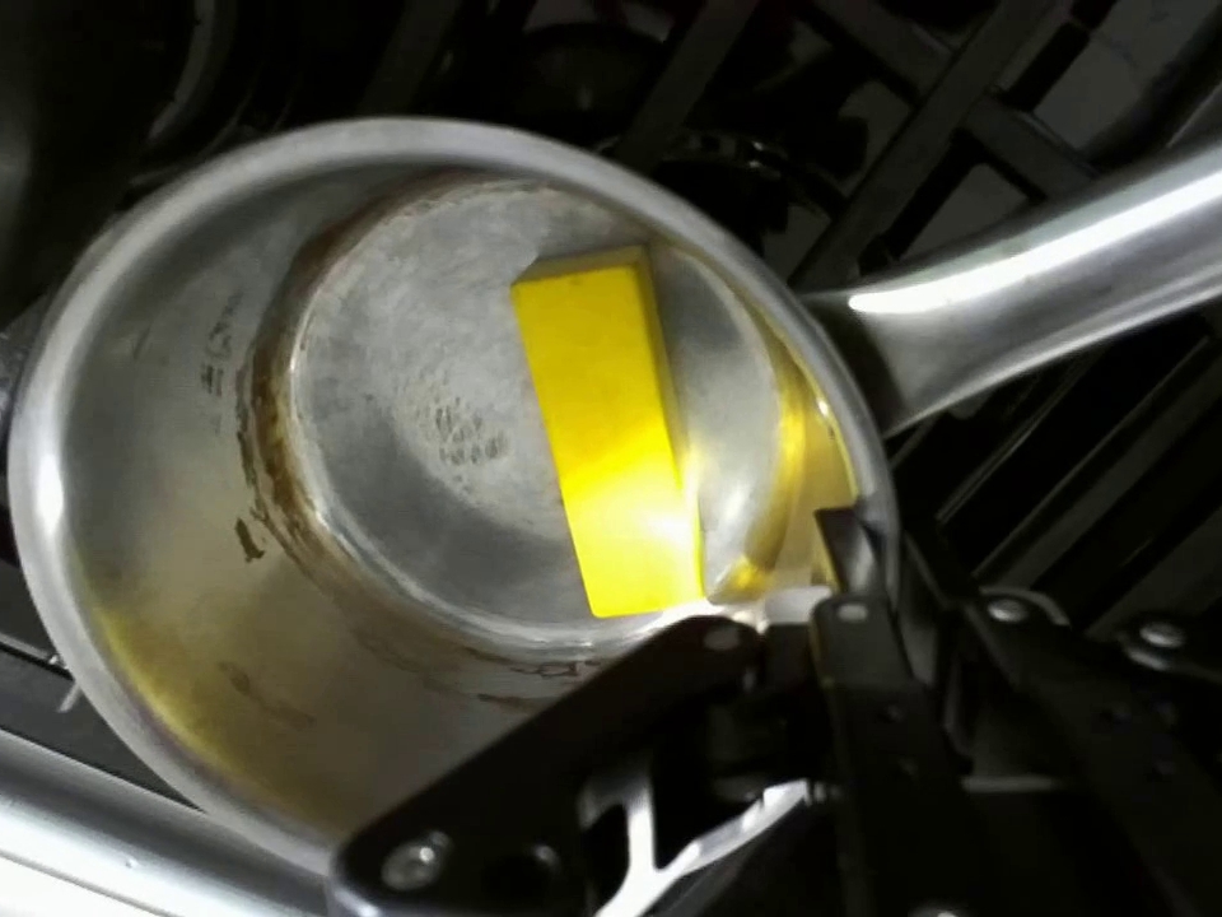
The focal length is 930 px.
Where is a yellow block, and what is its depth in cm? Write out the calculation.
Pixel: (582, 297)
Opposite edges: (552, 446), (671, 421)
Span in pixels = sqrt((671 - 552)^2 + (446 - 421)^2) = 122 px
True span: about 2.7 cm
Distance from the camera = focal length * true span / span in pixels = 930 * 2.7 / 122 = 20.6 cm
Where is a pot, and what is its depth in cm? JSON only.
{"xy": [299, 552], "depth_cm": 22.2}
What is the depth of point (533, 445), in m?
0.23
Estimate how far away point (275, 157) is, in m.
0.14
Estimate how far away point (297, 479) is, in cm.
22.2
